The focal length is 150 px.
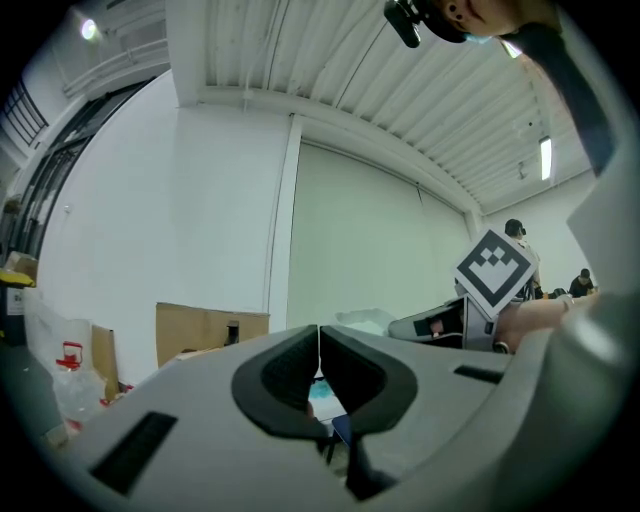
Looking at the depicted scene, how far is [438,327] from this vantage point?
0.447 feet

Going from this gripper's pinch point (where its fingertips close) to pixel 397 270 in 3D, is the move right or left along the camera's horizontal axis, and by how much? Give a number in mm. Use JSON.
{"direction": "right", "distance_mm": 777}

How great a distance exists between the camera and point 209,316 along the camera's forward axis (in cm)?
61.2

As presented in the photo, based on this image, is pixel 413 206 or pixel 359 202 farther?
pixel 413 206

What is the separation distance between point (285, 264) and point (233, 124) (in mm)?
1305

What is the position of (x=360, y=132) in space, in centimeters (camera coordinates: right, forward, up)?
(47.1, 143.3, 139.6)

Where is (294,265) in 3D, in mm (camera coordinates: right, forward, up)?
(-177, 1057, -85)

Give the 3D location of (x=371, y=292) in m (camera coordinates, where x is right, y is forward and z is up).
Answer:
(0.447, 1.240, -0.336)

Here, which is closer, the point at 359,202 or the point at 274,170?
the point at 274,170

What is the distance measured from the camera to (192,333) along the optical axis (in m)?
0.56

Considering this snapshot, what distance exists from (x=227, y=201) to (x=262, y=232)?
11.90 inches

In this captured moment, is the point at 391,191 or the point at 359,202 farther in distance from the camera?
the point at 391,191

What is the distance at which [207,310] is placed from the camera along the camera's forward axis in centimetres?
61.7

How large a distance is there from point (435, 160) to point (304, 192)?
2313 millimetres

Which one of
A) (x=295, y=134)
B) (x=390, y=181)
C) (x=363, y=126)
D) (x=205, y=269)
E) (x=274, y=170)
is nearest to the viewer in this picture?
(x=205, y=269)

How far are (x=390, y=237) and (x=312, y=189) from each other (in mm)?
924

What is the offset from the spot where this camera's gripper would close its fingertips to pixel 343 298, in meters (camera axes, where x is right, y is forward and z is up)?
(0.177, 1.021, -0.295)

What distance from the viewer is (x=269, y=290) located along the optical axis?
2.498ft

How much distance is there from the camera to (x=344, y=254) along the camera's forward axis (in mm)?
1233

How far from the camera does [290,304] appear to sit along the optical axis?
0.97 m

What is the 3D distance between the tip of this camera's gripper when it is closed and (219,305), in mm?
796

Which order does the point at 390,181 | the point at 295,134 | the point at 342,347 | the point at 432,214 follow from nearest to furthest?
the point at 342,347
the point at 295,134
the point at 390,181
the point at 432,214

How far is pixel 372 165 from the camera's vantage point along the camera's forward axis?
5.566 ft

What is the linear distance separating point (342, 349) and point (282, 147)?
4.546ft

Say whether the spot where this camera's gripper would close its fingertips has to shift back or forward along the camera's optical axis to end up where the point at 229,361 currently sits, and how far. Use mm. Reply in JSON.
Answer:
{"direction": "back", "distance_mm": 54}

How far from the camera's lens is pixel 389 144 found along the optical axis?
5.164 feet

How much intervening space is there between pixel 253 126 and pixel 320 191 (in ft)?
2.78
